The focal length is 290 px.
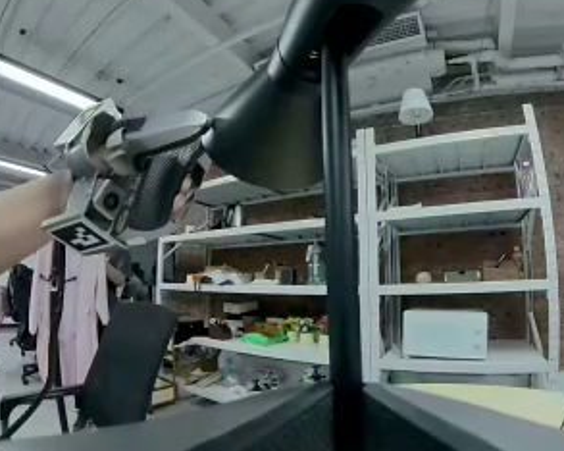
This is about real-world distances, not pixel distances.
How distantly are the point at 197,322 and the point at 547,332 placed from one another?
300.8cm

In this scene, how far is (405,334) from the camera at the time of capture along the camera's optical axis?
4.390 feet

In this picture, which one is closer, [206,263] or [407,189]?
[407,189]

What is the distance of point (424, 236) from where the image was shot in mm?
1941

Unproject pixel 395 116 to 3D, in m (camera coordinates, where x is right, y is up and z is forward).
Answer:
(0.899, 0.914, 2.191)

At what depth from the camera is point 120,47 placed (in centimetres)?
211.1

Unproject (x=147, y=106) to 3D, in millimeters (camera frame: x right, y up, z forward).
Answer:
(-1456, 1242, 2984)

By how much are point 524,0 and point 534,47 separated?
1.632 feet

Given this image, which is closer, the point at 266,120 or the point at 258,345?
the point at 266,120

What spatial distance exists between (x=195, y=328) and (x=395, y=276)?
1.997m

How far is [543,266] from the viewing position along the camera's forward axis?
1394mm

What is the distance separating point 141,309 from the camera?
2.994ft

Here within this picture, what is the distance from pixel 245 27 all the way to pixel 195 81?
818 millimetres

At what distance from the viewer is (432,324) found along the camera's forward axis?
127.1cm

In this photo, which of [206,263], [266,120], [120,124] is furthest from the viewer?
[206,263]

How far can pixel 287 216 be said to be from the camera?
2595 mm

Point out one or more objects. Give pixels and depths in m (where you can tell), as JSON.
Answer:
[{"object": "microwave", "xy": [441, 334], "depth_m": 1.233}, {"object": "thin black lamp stem", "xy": [339, 241]}]

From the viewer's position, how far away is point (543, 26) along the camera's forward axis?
1322mm
